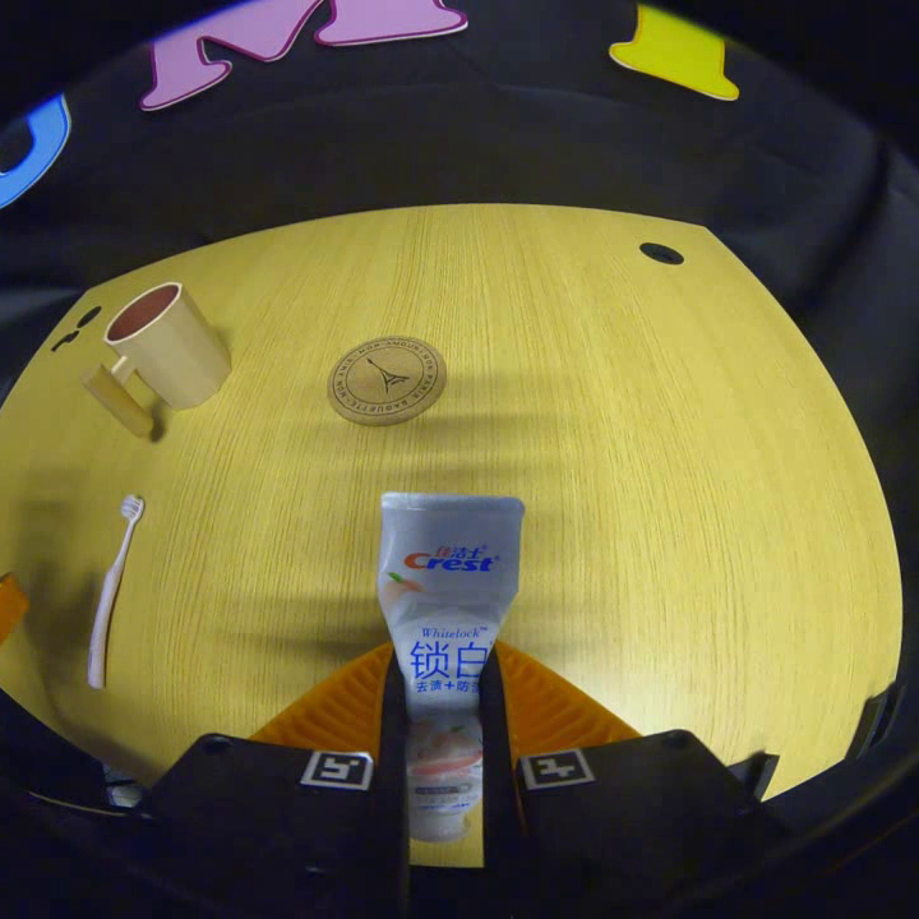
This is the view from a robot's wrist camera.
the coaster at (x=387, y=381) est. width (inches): 3.6
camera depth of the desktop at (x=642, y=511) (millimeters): 237
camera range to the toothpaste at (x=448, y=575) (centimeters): 13.1
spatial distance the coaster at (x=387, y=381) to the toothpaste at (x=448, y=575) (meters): 0.209
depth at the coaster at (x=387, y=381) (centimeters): 30.0
